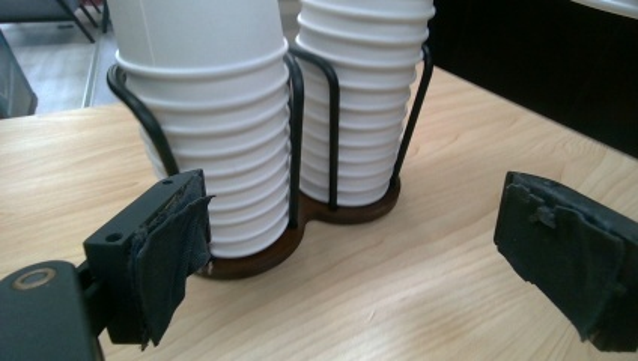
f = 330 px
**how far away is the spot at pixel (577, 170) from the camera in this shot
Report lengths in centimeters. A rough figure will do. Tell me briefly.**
Maybe 34 centimetres.

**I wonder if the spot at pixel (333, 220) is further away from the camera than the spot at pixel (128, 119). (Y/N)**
N

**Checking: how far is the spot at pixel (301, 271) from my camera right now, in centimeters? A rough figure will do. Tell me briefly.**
23 centimetres from the camera.

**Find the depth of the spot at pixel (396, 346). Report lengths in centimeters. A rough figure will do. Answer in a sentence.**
The camera is 19 centimetres from the spot at pixel (396, 346).

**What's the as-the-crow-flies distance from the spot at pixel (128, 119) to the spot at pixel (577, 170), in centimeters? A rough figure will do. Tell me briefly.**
Around 51 centimetres, point to point.

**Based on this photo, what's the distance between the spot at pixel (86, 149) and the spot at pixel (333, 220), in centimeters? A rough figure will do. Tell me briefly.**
Close to 27 centimetres.

